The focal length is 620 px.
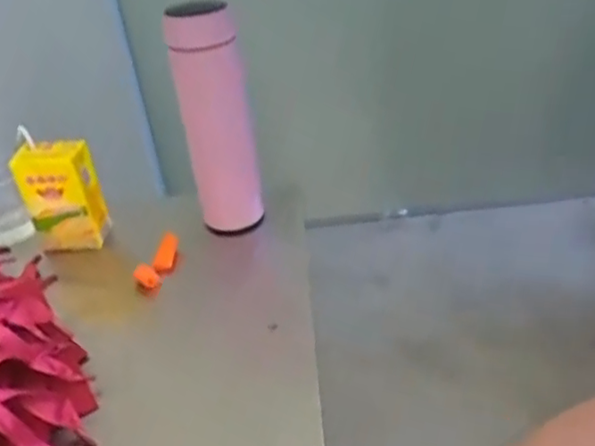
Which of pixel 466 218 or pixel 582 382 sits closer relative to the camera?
pixel 582 382

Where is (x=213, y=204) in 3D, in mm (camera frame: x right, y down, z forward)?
(-86, -19, 638)

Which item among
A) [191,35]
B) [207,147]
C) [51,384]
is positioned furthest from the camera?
[207,147]

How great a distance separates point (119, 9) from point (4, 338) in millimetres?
1189

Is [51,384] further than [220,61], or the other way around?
[220,61]

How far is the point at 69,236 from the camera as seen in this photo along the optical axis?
0.64m

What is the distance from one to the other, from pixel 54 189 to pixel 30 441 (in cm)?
28.2

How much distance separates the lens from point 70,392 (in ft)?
1.54

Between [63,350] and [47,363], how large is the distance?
1.9 centimetres

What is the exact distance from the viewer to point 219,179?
61.9 cm

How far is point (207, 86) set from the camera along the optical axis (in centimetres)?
55.9

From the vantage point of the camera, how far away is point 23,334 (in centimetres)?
49.8

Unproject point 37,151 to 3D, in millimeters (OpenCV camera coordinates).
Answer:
(-249, -69, 600)

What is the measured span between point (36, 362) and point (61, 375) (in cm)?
2.2

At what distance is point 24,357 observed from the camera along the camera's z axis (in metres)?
0.46

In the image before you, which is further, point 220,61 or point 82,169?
point 82,169

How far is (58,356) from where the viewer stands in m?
0.48

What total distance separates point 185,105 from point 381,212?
169.5 centimetres

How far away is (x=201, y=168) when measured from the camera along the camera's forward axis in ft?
2.04

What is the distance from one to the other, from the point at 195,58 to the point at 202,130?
0.08 meters

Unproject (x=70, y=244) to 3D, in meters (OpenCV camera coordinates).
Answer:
(-0.234, 0.022, 0.645)

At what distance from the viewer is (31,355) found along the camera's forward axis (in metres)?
0.46

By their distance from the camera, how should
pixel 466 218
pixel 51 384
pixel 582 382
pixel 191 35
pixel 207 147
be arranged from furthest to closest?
pixel 466 218 → pixel 582 382 → pixel 207 147 → pixel 191 35 → pixel 51 384
